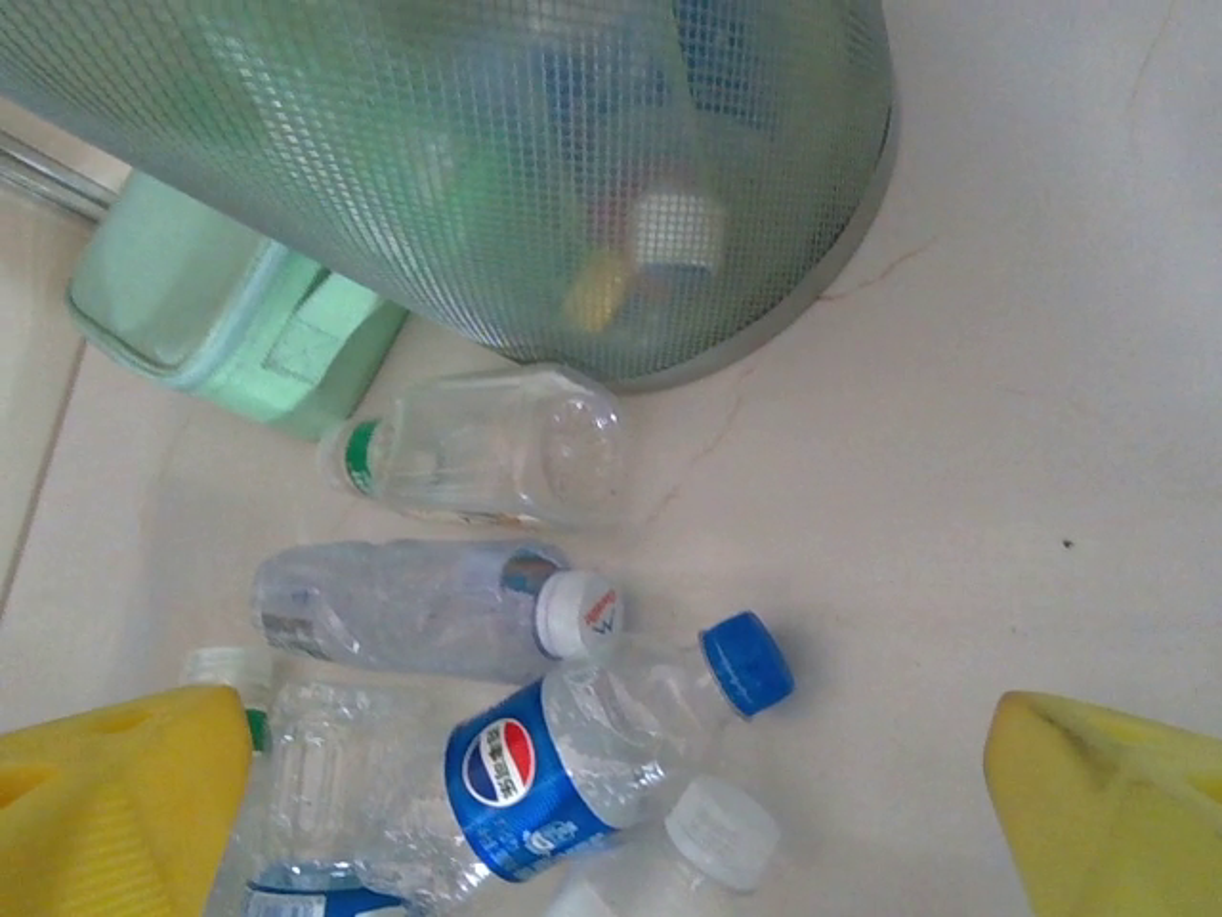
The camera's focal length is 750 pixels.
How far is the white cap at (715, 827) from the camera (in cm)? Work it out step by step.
Physical size ~ 2.9 cm
Opposite edges: (679, 803), (767, 861)
Size in the image = sqrt((767 - 679)**2 + (861 - 803)**2) = 105 px
Distance from the camera = focal length * physical size / size in the image = 750 * 2.9 / 105 = 20.7 cm
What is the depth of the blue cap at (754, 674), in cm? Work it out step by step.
Physical size ~ 3.0 cm
Opposite edges: (723, 620), (773, 706)
Size in the image = sqrt((773 - 723)**2 + (706 - 620)**2) = 99 px
Distance from the camera = focal length * physical size / size in the image = 750 * 3.0 / 99 = 22.7 cm
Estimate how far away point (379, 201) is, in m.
0.19
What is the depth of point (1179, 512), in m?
0.21
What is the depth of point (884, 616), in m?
0.24
